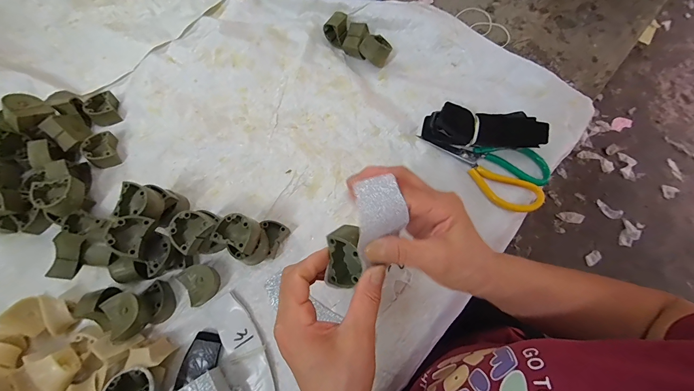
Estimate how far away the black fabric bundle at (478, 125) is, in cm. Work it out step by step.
Edge pixels: (423, 120), (549, 136)
Real size ≈ 18.6 cm
Apparent size = √((549 - 423)² + (136 - 120)²) = 127 px
Focal length ≈ 300 px
Distance = focal length × real size / apparent size = 300 × 18.6 / 127 = 43.9 cm
